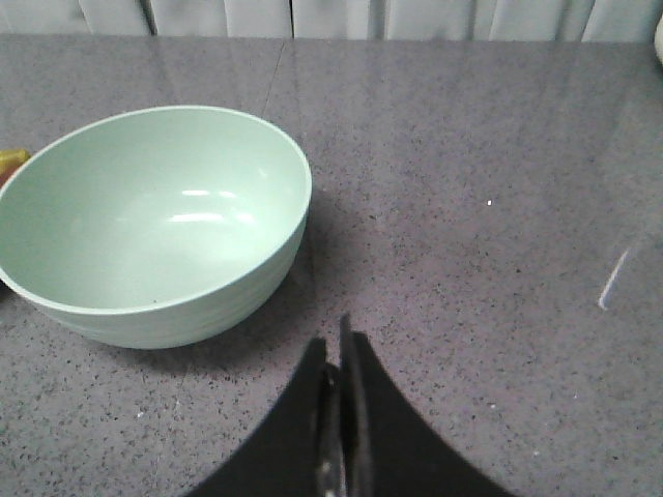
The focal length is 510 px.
Need the left-right offset of the bowl at [152, 227] wrt the fingertips. (in mm)
left by 144
Report the distance the bowl at [152, 227] lies ahead of the fingertips along the gripper's heading. (in mm)
284
